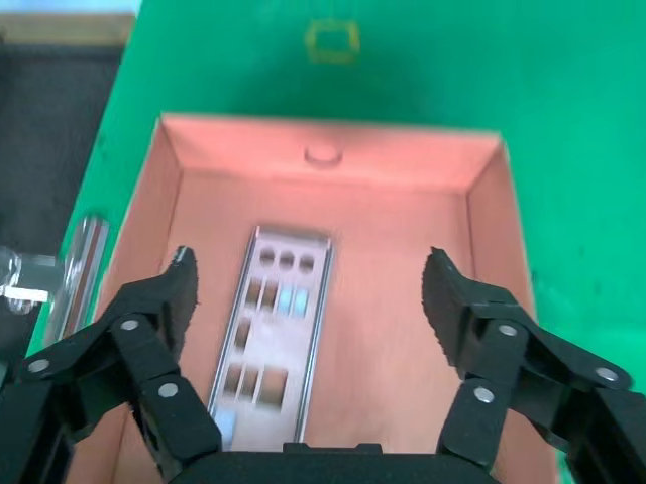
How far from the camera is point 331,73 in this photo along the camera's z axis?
0.391 metres

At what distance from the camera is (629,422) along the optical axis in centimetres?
8.8

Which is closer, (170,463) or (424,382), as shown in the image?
(170,463)

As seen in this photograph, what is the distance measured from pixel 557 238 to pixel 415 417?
0.171 meters

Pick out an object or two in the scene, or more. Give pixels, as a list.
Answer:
- box [486, 213]

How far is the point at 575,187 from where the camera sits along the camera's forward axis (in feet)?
1.176

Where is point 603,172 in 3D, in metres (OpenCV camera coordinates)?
(0.221, -0.055, 0.365)

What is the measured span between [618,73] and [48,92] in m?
0.541

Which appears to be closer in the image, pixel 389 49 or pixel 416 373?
pixel 416 373

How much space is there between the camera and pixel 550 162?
0.366m

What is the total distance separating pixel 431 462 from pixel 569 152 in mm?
365

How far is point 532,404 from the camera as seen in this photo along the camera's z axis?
113mm

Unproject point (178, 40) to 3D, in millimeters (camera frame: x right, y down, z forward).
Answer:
(-135, -187, 399)

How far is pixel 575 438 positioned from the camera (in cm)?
10.3

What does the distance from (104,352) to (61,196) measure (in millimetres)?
344

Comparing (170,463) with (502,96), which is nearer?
(170,463)

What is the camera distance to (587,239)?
1.118 ft

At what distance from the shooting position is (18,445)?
0.239 ft
